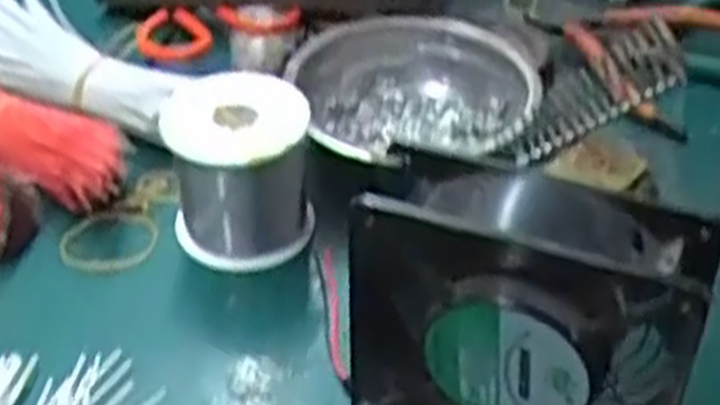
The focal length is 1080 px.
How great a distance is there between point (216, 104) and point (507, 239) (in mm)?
200

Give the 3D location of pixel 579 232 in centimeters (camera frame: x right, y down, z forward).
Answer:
(7.1, 1.0, 35.1)

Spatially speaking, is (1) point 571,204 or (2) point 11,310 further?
(2) point 11,310

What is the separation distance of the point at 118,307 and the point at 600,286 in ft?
0.777

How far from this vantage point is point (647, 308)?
334 mm

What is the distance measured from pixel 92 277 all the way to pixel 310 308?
0.103m

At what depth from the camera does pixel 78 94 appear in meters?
0.590

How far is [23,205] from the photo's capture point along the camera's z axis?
0.515 m

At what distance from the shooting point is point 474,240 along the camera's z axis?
34.7 cm

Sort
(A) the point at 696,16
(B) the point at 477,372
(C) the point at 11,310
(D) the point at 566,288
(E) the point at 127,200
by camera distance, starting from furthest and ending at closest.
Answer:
(A) the point at 696,16, (E) the point at 127,200, (C) the point at 11,310, (B) the point at 477,372, (D) the point at 566,288

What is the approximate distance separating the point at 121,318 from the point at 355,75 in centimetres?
20.9

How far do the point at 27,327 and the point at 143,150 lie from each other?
0.125 metres

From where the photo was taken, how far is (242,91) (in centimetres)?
50.6

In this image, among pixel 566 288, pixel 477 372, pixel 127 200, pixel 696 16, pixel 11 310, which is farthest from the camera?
pixel 696 16

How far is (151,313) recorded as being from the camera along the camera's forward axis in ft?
1.595

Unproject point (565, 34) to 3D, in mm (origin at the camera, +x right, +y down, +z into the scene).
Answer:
(121, -99, 645)

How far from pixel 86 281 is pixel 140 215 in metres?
0.052

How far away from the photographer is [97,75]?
0.590m

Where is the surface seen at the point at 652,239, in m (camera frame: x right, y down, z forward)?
(0.097, 0.012, 0.360)

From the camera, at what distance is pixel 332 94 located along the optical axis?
0.608m

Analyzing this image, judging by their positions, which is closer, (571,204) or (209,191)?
(571,204)

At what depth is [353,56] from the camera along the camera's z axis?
0.603 meters
